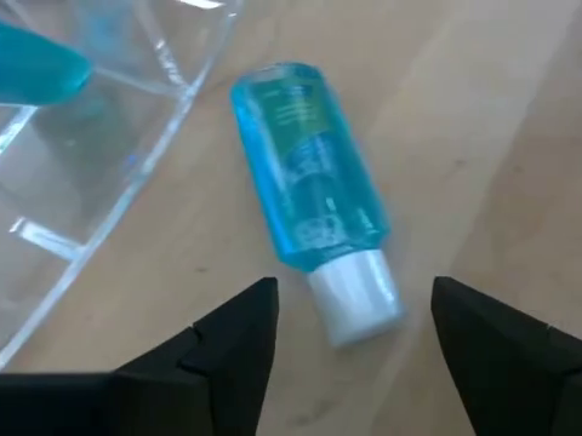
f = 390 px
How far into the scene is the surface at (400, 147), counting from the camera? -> Around 13.6 cm
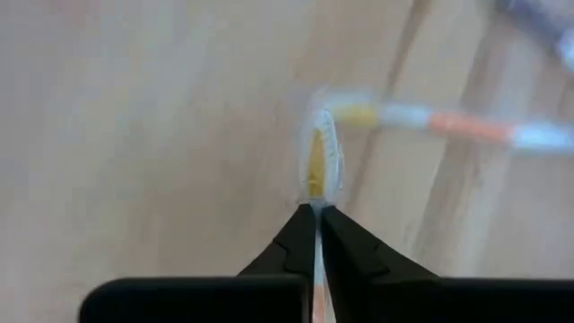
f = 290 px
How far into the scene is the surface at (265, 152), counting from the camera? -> Around 13.9 cm
